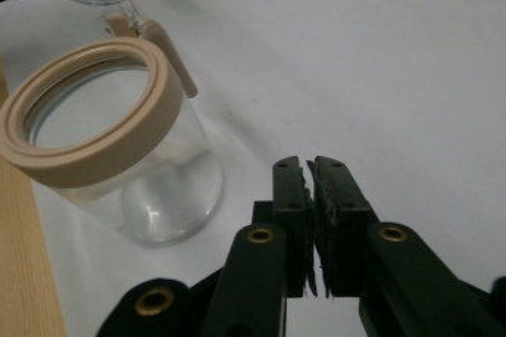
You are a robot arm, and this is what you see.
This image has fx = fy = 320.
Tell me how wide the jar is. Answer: Approx. 3.1 inches
